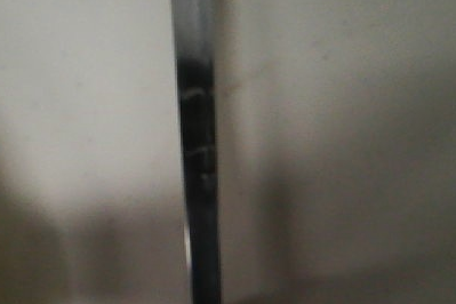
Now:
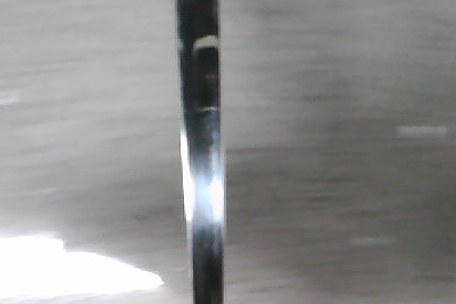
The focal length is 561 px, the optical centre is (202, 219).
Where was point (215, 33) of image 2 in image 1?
moved
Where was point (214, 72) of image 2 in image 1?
moved
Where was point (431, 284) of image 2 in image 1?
out of view
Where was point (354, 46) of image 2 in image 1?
out of view
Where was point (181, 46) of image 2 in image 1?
moved
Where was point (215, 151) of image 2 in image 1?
moved
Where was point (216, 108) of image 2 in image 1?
moved
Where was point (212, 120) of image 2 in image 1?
moved
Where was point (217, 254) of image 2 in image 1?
moved
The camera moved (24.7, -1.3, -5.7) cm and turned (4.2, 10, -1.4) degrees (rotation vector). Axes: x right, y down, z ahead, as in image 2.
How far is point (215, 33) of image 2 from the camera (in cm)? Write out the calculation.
Same point in image 1: it moved, so can't triangulate
Depth by eye: about 7.8 cm
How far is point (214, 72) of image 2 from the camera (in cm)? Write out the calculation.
Same point in image 1: it moved, so can't triangulate
Depth by eye: about 8.1 cm
